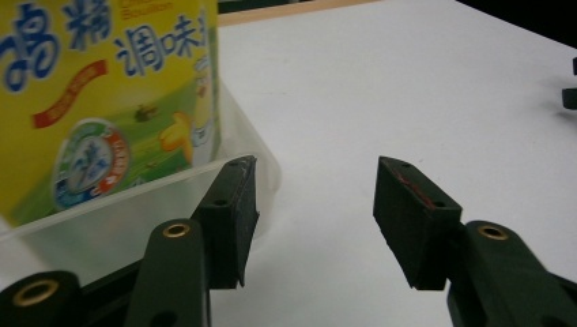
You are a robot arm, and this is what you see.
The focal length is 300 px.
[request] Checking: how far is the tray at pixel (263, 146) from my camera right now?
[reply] It's 19.3 centimeters away.
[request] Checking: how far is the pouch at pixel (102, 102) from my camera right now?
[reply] It's 12.8 centimeters away.
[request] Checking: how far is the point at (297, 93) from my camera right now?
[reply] It's 32.0 centimeters away.
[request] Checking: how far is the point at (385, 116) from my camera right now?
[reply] It's 30.3 centimeters away.
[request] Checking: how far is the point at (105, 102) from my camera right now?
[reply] It's 12.9 centimeters away.
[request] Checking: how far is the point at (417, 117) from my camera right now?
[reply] It's 30.5 centimeters away.
